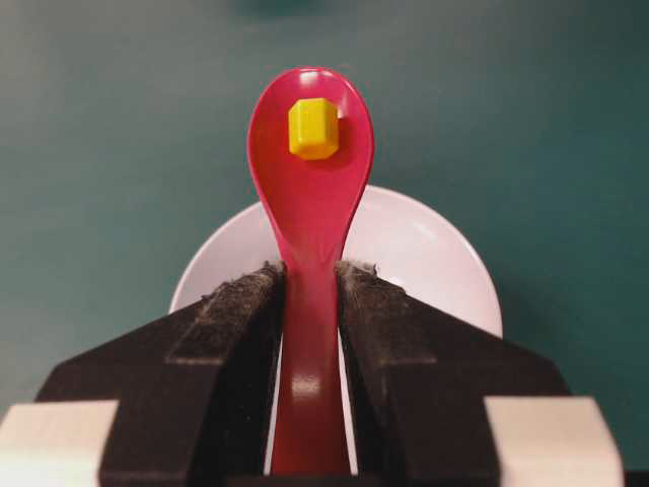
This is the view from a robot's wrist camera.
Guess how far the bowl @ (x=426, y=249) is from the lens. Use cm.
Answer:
about 33.5cm
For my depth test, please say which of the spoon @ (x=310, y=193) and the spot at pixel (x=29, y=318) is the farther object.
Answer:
the spot at pixel (x=29, y=318)
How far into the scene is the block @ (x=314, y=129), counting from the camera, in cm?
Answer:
about 14.8cm
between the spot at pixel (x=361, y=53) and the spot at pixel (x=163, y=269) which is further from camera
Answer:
the spot at pixel (x=361, y=53)
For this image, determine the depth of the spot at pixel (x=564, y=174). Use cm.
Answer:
about 40.2cm
